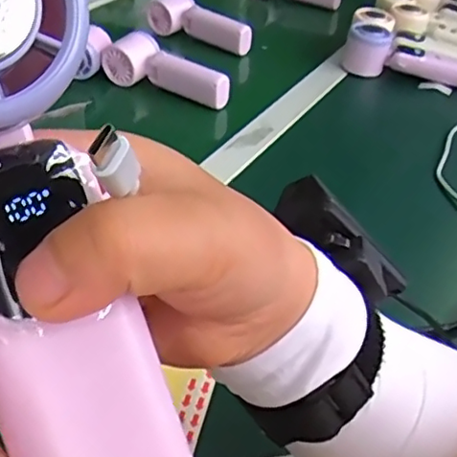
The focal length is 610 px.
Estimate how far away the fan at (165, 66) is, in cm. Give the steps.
Opposite edges: (101, 52), (230, 82)
Real span ≈ 16.2 cm
Apparent span = √((230 − 101)² + (82 − 52)²) = 132 px
Distance = focal length × real span / apparent span = 610 × 16.2 / 132 = 74.9 cm
